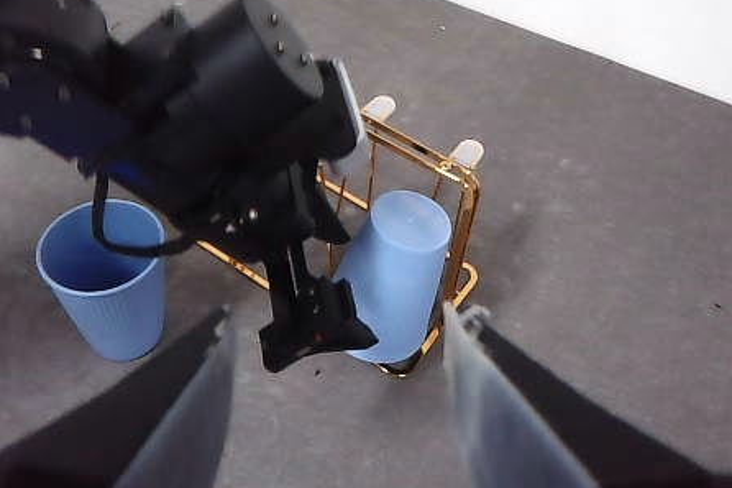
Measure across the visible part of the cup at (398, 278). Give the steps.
True size ~ 6.7 cm
Edge pixels: (341, 264), (437, 288)
Apparent size = sqrt((437 - 341)**2 + (288 - 264)**2) = 99 px
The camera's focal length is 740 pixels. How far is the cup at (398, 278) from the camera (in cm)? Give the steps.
Depth = focal length * true size / apparent size = 740 * 6.7 / 99 = 50.1 cm
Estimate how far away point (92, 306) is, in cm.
49.4
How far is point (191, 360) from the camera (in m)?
0.104
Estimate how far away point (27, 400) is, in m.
0.536
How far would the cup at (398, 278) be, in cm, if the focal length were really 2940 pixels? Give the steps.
Depth = focal length * true size / apparent size = 2940 * 6.7 / 99 = 199.0 cm
